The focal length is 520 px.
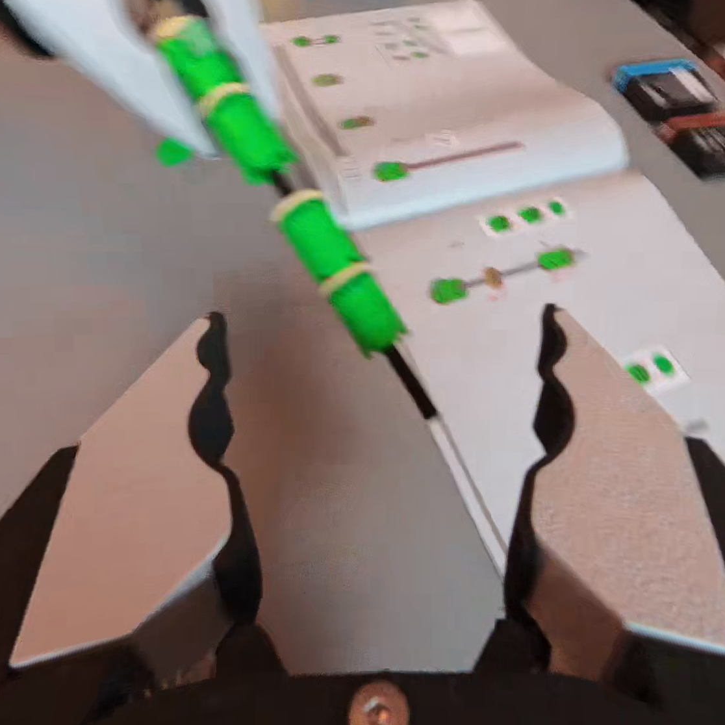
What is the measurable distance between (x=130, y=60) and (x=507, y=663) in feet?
0.580

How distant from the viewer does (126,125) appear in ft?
0.953

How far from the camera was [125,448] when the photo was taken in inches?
3.52

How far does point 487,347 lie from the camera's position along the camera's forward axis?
0.749 feet

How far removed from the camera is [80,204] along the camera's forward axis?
0.260 metres

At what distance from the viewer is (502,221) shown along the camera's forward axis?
264mm

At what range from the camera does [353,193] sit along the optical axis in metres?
0.257

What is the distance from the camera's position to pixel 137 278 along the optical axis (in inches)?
9.44

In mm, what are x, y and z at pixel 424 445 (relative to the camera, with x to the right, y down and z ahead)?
(26, 32, 206)

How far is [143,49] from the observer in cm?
15.5

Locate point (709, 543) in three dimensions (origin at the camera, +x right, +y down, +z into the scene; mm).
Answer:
(47, 25, 69)

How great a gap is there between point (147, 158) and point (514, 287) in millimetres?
201

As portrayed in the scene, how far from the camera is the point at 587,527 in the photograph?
0.072 meters

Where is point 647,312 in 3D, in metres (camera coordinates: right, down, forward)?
(0.137, -0.024, 0.242)

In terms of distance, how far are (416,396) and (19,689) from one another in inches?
6.68
